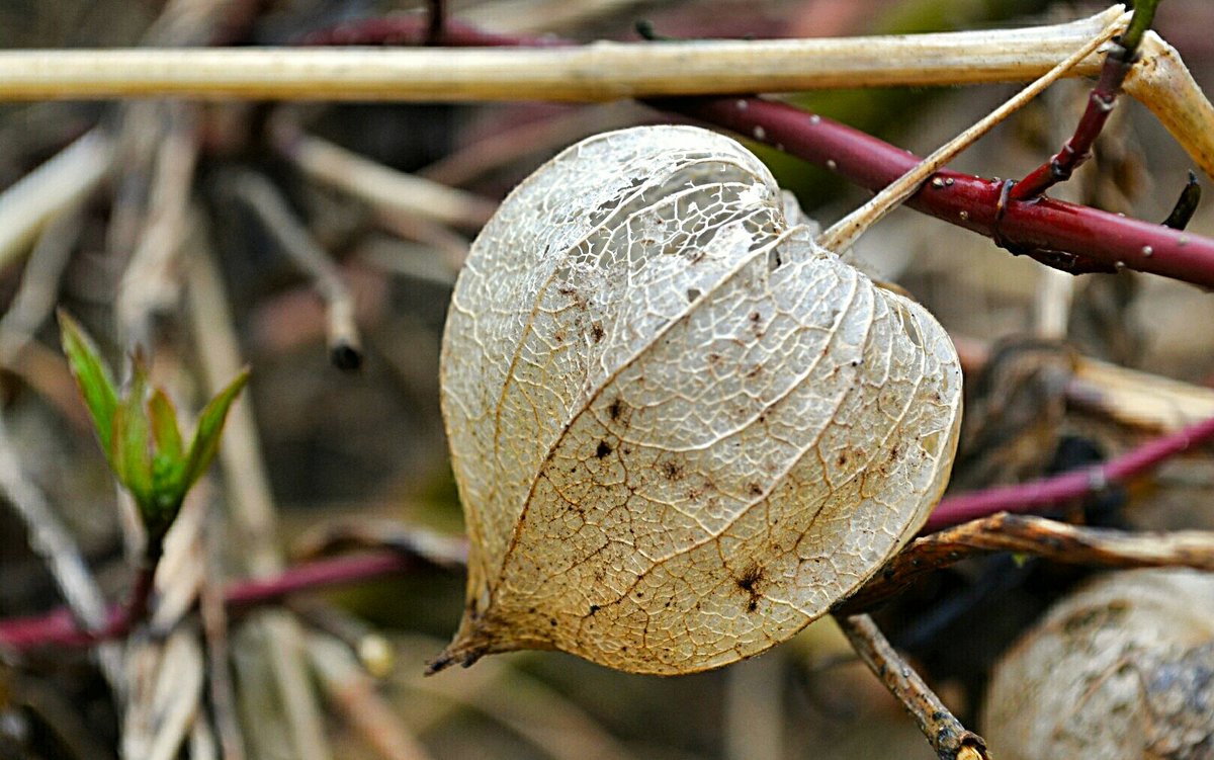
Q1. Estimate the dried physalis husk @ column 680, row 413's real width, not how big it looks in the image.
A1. around 0.043 m

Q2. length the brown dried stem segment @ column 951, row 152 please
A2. around 0.031 m

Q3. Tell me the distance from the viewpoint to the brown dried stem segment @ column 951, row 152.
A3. around 0.135 m

